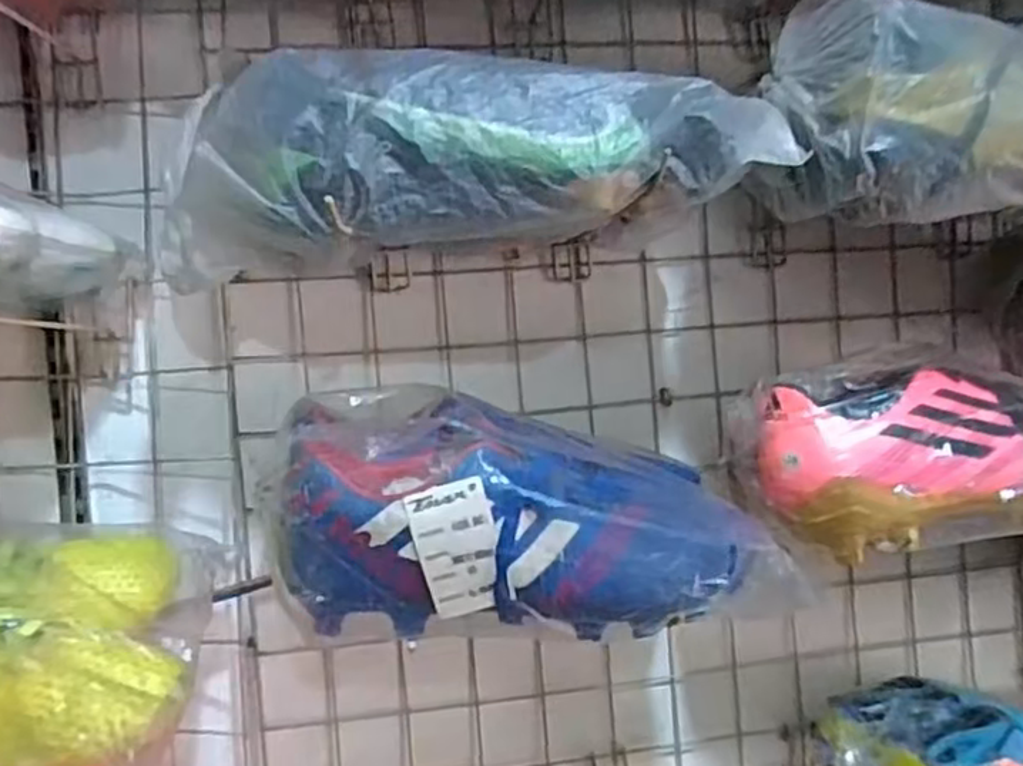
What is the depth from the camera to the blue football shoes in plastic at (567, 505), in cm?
48.0
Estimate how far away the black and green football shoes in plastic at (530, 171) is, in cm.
50.9
